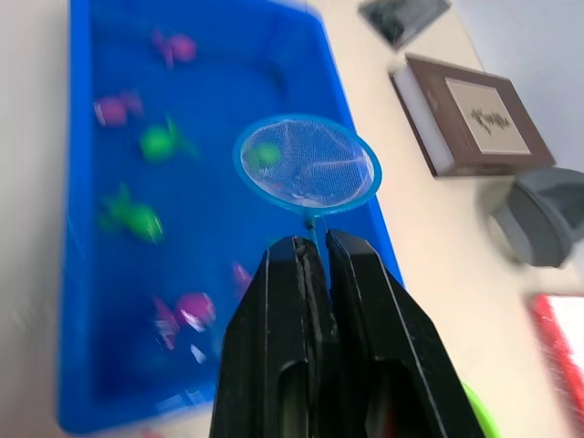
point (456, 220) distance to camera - 43 centimeters
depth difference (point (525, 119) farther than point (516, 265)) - 8 centimeters
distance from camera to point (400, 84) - 47 centimeters
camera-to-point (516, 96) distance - 55 centimeters
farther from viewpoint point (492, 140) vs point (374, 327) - Point (492, 140)
